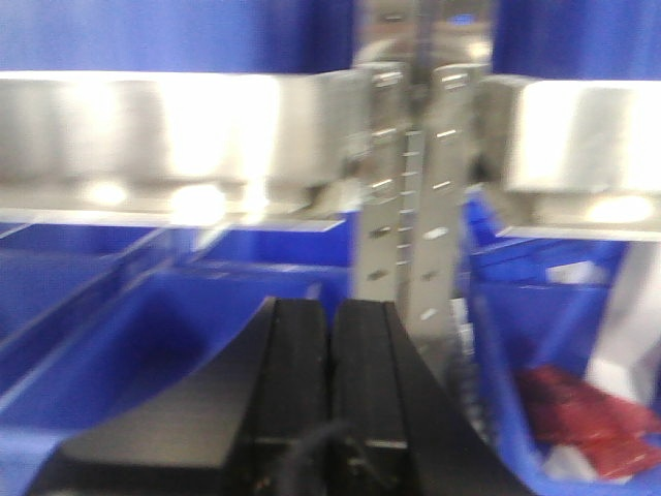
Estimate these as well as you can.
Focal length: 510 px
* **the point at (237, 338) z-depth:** 3.8 in
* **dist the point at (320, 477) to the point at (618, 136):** 12.1 in
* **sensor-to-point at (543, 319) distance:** 36.3 in
